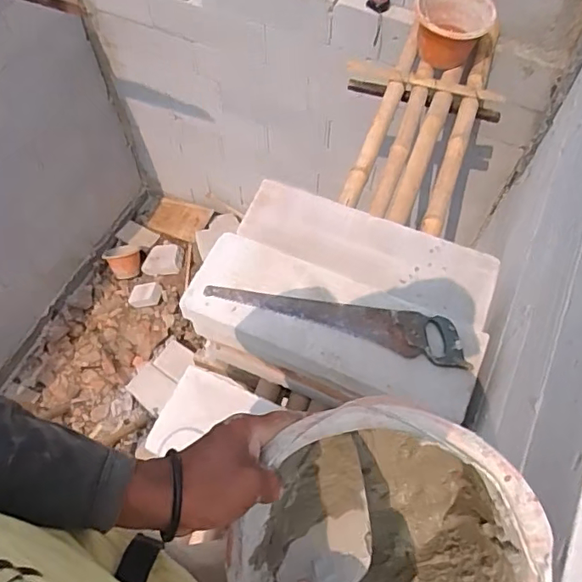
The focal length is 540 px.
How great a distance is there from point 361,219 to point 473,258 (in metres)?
0.284

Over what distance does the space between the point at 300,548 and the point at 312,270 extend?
0.768 m

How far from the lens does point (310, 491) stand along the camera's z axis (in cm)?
49.1

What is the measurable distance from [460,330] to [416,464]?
64.9 cm

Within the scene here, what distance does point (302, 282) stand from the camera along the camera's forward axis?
1.150 meters

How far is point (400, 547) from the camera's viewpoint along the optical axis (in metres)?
0.559

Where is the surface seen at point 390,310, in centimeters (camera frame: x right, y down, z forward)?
(20.6, 3.9, 111.4)

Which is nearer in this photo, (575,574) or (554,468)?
(575,574)

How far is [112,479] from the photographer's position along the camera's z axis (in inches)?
13.64

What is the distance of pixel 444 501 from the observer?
55.5 cm

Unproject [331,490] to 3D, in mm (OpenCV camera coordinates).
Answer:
(36, 181, 488)

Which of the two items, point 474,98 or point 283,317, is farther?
point 474,98

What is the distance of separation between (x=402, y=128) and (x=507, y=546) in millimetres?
1683

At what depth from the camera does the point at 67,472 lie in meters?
0.341

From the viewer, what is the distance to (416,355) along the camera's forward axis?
1077 millimetres

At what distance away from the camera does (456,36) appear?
6.055ft

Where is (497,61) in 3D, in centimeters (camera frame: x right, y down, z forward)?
(88.4, -98.2, 231.2)

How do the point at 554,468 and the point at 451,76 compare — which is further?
the point at 451,76

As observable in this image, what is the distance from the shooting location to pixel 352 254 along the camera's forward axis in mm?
1290

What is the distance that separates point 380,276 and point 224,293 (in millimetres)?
372

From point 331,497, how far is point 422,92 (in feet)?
5.804

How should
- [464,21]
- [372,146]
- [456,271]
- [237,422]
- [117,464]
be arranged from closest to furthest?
[117,464] < [237,422] < [456,271] < [372,146] < [464,21]

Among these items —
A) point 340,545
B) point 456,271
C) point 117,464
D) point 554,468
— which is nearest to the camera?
point 117,464
